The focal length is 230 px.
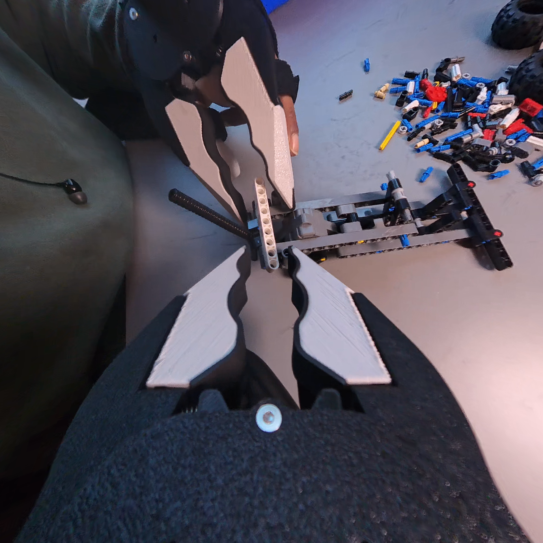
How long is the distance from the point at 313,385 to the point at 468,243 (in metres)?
0.207

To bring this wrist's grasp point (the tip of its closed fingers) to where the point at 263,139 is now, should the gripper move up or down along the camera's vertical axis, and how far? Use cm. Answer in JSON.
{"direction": "up", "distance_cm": 7.3}

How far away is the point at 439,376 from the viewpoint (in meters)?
0.065

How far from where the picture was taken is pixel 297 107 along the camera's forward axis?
28.0cm

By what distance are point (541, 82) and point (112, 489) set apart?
0.386m

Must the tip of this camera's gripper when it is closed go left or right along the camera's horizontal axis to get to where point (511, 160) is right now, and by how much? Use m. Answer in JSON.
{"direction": "right", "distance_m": 0.220}

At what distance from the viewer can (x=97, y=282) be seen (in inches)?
8.47

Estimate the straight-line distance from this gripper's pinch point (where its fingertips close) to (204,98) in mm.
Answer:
132

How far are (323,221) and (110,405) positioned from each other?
0.518ft

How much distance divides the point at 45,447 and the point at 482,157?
0.489 metres

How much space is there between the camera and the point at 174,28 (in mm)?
139

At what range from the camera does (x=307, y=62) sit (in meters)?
0.302

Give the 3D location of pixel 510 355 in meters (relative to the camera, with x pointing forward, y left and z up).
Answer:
(0.166, -0.174, -0.061)

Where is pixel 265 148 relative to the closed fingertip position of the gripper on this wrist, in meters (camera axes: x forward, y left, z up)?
(0.000, 0.004, 0.068)

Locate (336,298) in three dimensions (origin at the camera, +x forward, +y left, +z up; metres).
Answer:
(0.093, -0.026, -0.011)

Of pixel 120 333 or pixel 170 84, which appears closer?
pixel 170 84

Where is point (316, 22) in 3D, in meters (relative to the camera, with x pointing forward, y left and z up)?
(0.325, -0.065, 0.355)

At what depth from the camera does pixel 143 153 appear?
0.299 m

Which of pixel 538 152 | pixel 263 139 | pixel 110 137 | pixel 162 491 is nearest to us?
pixel 162 491

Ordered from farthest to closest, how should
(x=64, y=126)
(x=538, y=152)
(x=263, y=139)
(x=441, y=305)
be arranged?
(x=64, y=126), (x=538, y=152), (x=441, y=305), (x=263, y=139)

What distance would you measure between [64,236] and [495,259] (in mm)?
354

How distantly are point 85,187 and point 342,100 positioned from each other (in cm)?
29.7

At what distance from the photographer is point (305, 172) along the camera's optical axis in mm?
248

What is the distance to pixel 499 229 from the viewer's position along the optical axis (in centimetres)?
19.5

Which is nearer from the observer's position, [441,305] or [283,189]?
[283,189]

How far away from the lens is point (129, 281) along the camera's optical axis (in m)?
0.240

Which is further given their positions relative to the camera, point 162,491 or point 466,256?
point 466,256
